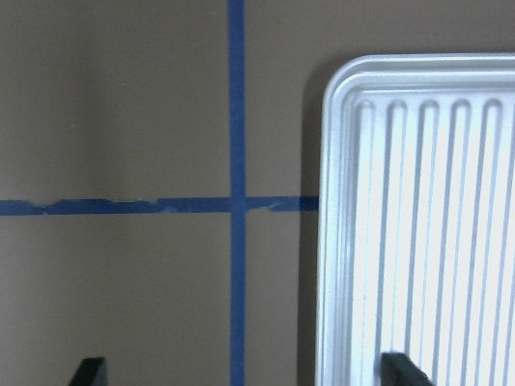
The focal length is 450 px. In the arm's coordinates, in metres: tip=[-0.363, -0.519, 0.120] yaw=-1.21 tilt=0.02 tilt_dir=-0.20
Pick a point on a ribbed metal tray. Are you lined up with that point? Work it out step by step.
Ribbed metal tray: at (416, 193)
Going straight down, the gripper lands at: (224, 272)
Offset right in the image ≈ 0.124 m
Offset up in the image ≈ 0.048 m
Image right, in the arm's axes = (cos(yaw), sin(yaw)) = (cos(-1.21), sin(-1.21)) = (0.353, -0.936)
Image up, in the arm's axes = (-sin(yaw), cos(yaw)) = (0.936, 0.353)
Move = offset right · image right + offset up · image up = 0.124 · (0.353, -0.936) + 0.048 · (0.936, 0.353) = (0.089, -0.099) m
Target = tip + move = (-0.363, -0.519) + (0.089, -0.099) = (-0.274, -0.618) m
Length of the move = √(0.089² + (-0.099)²) = 0.133 m
Lined up (within 0.02 m)? 0.133 ≥ 0.02, so no
